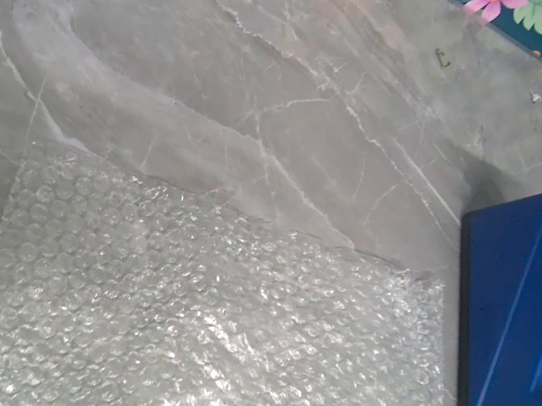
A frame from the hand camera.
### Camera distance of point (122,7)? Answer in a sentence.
Along the camera's viewing axis, point (122,7) is 255 millimeters out.

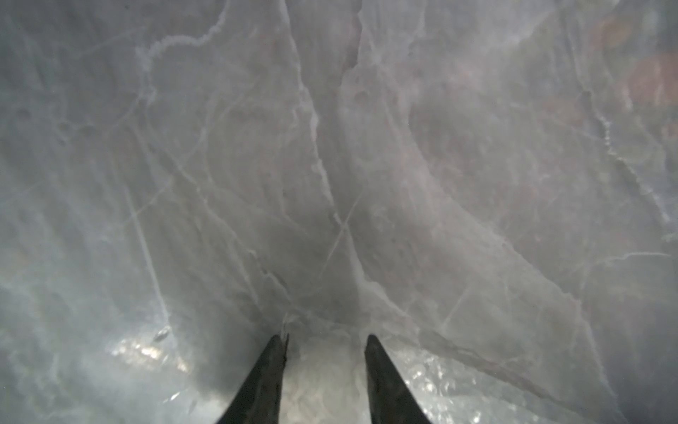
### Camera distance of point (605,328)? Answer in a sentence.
Along the camera's viewing axis, point (605,328) is 134 millimeters out.

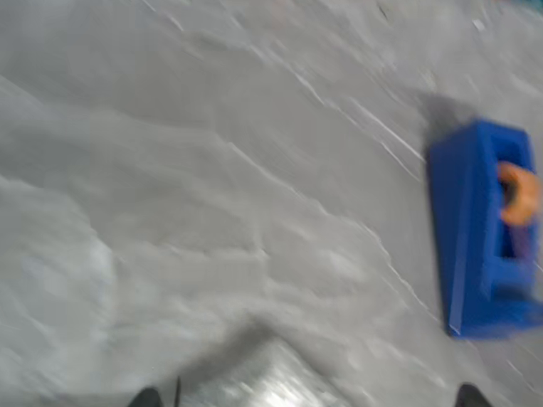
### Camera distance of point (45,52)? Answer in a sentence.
Along the camera's viewing axis, point (45,52) is 315 millimeters out.

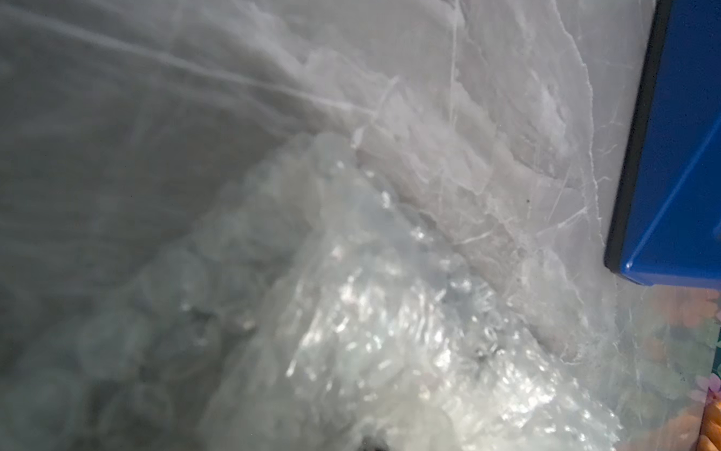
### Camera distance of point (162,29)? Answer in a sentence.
Along the camera's viewing axis, point (162,29) is 68 millimeters out.

